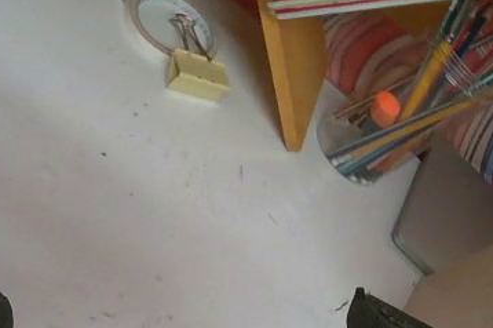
side offset the pale yellow binder clip at pixel (196, 72)	right by 12 mm
the pale yellow binder clip at pixel (196, 72) camera distance	454 mm
